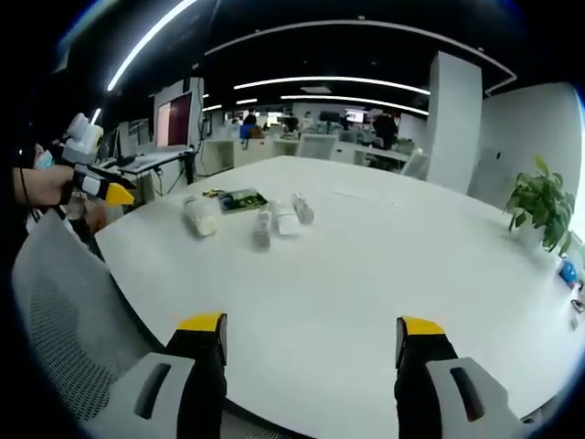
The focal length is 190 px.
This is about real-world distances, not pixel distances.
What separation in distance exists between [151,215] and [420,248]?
0.68 m

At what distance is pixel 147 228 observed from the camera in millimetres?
356

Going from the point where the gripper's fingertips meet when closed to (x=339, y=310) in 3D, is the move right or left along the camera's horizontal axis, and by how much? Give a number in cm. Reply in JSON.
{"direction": "right", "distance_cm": 3.3}

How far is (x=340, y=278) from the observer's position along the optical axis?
27.1 cm

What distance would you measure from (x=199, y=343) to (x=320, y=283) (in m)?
0.21

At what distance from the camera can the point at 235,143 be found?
2.79 meters

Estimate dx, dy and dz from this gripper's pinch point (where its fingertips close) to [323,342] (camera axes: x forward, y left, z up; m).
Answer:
(0.053, -0.010, -0.068)

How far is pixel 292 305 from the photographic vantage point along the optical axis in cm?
22.4

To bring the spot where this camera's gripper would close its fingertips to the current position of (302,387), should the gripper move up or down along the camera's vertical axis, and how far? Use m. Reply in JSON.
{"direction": "down", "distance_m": 0.092}

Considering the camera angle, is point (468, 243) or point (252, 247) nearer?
point (252, 247)

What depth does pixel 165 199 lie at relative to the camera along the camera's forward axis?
515mm

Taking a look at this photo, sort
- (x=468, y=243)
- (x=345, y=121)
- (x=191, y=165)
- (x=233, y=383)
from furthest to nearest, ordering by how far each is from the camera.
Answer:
(x=345, y=121) → (x=191, y=165) → (x=468, y=243) → (x=233, y=383)

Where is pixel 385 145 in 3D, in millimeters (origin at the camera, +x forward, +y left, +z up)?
(3153, -1526, 1531)

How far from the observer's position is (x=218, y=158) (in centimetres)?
342.1

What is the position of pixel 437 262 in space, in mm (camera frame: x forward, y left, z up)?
(305, -260, -69)

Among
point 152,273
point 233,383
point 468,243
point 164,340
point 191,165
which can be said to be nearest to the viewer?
point 233,383

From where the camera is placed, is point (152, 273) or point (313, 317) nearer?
point (313, 317)

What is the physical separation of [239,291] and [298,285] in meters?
0.08

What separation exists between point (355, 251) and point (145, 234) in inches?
17.78

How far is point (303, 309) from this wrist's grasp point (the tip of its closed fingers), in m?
0.10

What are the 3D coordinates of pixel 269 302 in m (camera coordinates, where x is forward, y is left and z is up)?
(0.227, 0.043, -0.094)

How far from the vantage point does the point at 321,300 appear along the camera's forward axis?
0.23 meters

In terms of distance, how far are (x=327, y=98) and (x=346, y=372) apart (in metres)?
6.13

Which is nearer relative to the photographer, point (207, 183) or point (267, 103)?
point (207, 183)

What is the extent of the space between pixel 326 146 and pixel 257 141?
1.25 m

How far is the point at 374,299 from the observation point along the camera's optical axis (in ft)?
0.77

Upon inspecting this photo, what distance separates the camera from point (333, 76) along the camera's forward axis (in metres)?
3.74
